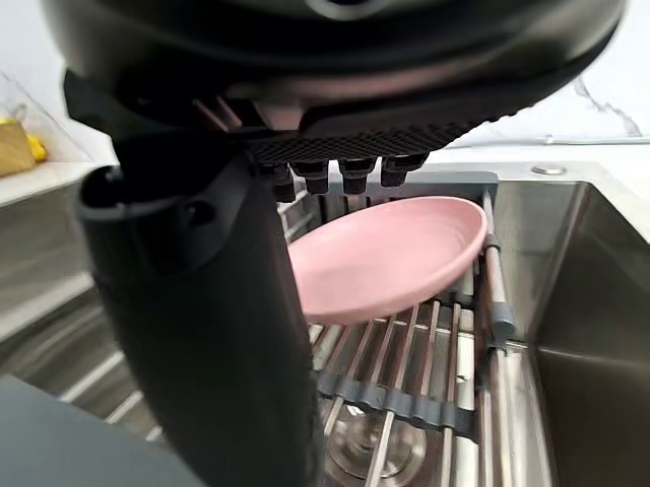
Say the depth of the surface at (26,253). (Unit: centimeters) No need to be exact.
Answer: 49cm
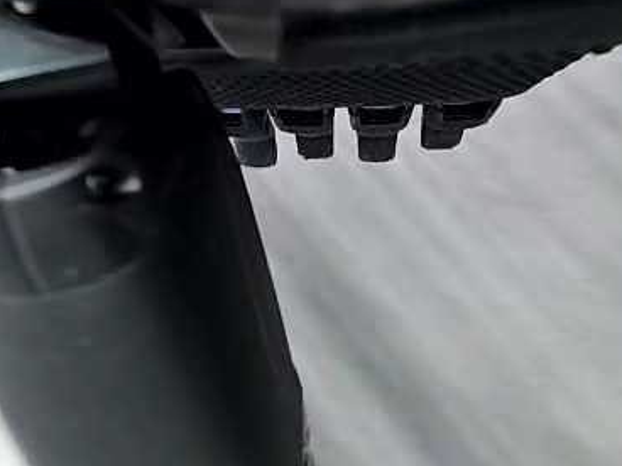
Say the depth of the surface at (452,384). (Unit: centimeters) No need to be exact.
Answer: 67cm
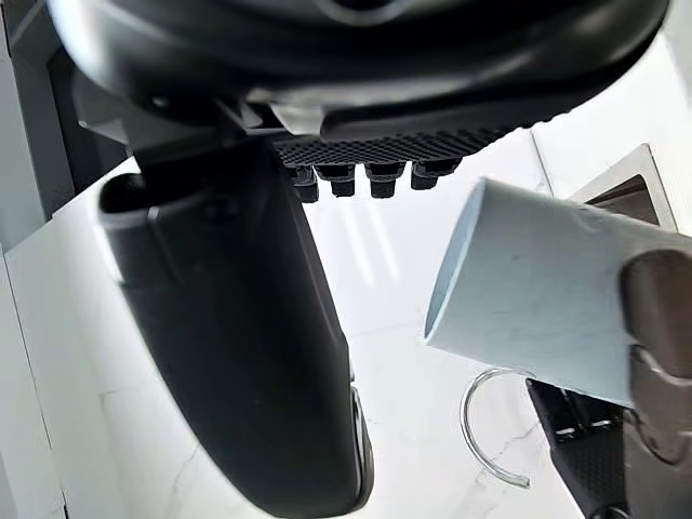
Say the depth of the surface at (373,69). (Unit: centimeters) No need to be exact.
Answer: 4cm
